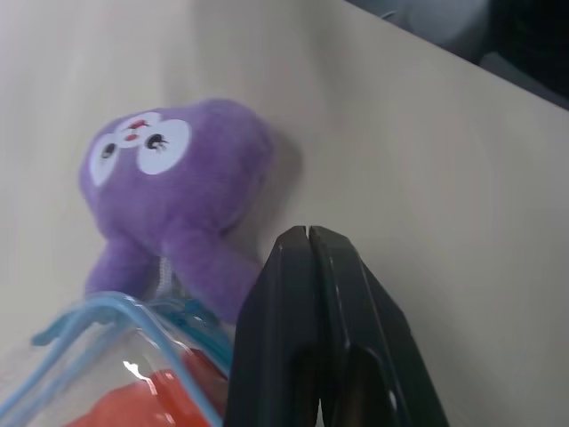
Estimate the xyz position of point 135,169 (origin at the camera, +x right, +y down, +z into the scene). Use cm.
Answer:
(-6.2, -1.9, 14.5)

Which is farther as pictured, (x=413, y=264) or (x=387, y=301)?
(x=413, y=264)

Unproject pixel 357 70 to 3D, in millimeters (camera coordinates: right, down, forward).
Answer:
(35, -68, 165)

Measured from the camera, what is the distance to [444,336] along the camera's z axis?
114mm

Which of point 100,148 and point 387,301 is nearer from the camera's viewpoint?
point 387,301

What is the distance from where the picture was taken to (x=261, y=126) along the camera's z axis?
0.524 ft

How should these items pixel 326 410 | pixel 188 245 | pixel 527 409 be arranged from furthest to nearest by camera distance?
pixel 188 245 → pixel 527 409 → pixel 326 410

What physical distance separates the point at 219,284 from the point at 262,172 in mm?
53

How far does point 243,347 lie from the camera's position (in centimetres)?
6.0

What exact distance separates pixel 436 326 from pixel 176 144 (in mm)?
118

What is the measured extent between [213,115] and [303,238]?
0.090 m

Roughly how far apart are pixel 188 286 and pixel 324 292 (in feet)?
0.282

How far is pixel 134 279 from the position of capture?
15.4 cm

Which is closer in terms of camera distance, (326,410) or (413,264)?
(326,410)

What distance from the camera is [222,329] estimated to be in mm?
139

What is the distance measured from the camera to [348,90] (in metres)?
0.163

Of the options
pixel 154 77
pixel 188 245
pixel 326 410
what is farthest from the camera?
pixel 154 77

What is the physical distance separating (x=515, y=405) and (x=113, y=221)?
0.159 m

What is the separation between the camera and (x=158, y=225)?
0.464 feet

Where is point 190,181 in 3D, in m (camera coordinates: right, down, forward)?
(-0.037, -0.013, 0.138)

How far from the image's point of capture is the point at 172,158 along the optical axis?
0.461 ft

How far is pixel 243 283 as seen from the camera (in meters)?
0.132

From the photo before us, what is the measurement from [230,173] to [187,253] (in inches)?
1.45
